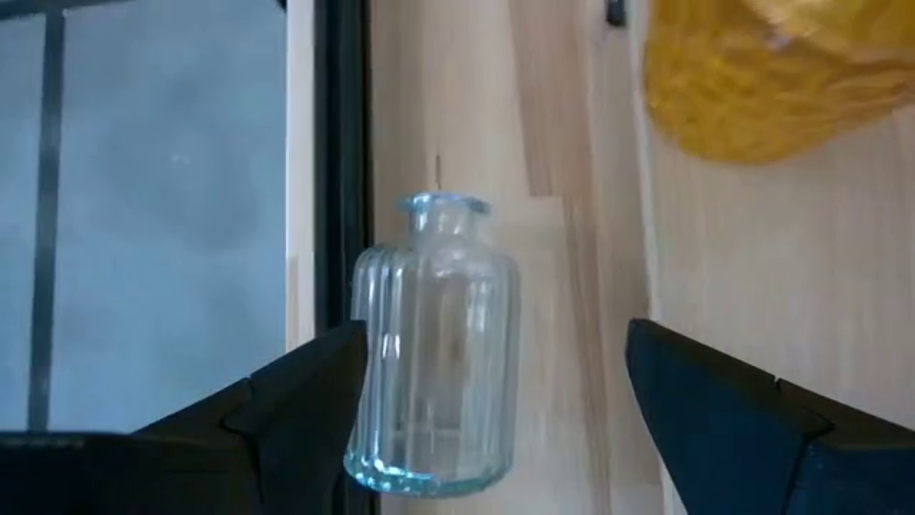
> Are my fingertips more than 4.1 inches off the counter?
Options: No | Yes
No
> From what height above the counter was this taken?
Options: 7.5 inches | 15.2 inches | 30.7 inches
7.5 inches
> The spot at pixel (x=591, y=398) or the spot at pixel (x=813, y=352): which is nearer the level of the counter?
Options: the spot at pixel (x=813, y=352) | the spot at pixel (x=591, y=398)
the spot at pixel (x=591, y=398)
